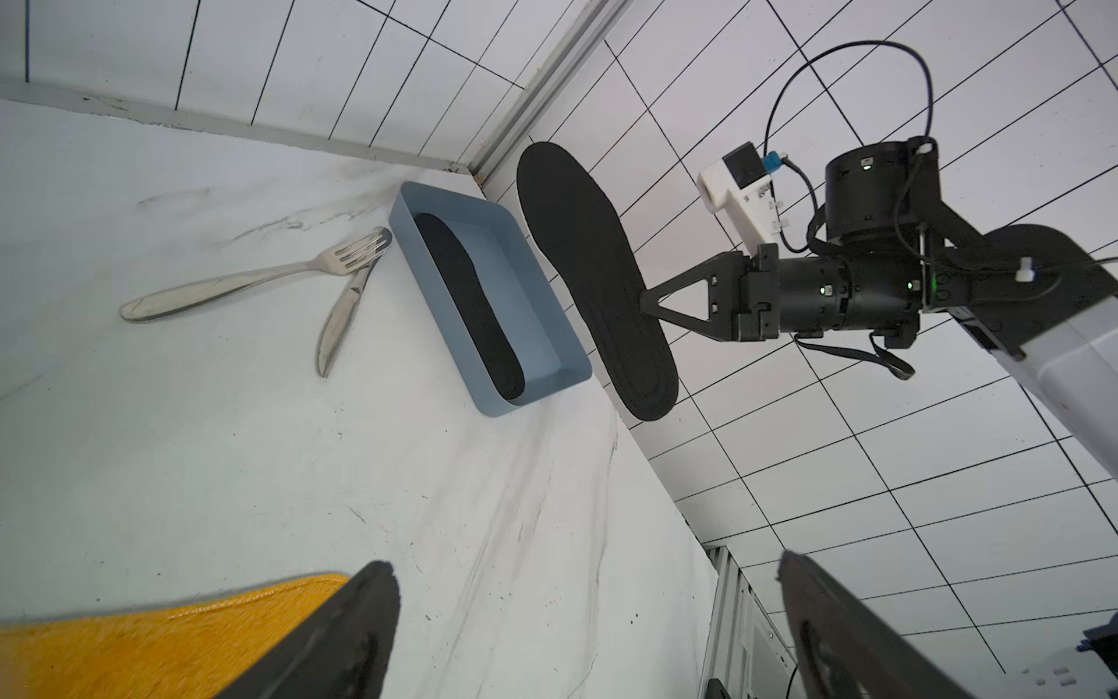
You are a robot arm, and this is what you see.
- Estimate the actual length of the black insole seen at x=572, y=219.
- ~8.6 inches
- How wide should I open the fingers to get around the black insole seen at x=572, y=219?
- ~2.3 inches
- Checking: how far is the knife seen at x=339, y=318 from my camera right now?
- ~13.5 inches
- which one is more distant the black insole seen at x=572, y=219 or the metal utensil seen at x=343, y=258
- the metal utensil
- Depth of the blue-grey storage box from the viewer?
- ~21.6 inches
